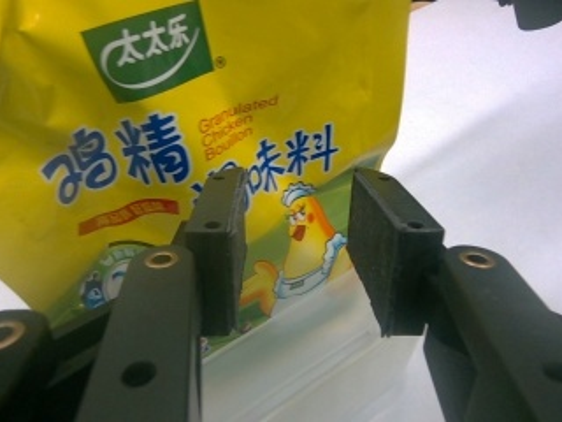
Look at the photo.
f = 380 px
| camera range to point (281, 229) | 14.7 cm |
| point (116, 97) depth | 10.2 cm |
| measured depth of point (541, 166) | 31.2 cm |
| point (83, 341)-to-point (334, 199) depth gap | 9.2 cm |
